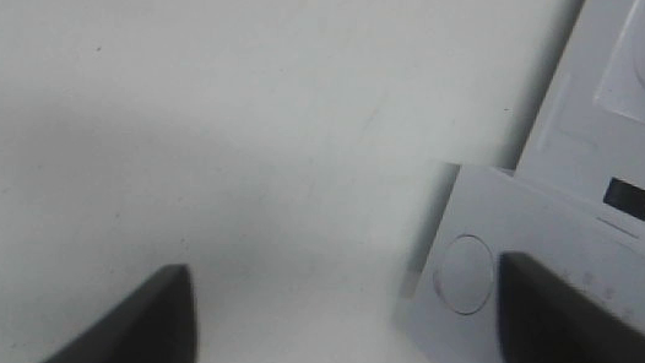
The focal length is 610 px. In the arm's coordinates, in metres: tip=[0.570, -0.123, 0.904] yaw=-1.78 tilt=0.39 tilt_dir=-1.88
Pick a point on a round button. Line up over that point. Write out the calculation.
Round button: at (464, 275)
Spot straight below the gripper: (191, 84)
Offset right in the image ≈ 0.110 m
Offset up in the image ≈ -0.090 m
Image right, in the arm's axes = (cos(yaw), sin(yaw)) = (cos(-1.78), sin(-1.78)) = (-0.208, -0.978)
Image up, in the arm's axes = (-sin(yaw), cos(yaw)) = (0.978, -0.208)
Move = offset right × image right + offset up × image up = 0.110 × (-0.208, -0.978) + (-0.090) × (0.978, -0.208) = (-0.111, -0.089) m
Target = tip + move = (0.570, -0.123) + (-0.111, -0.089) = (0.459, -0.212) m
Distance to move = √((-0.111)² + (-0.089)²) = 0.142 m
Already lined up (within 0.02 m)? 0.142 ≥ 0.02, so no
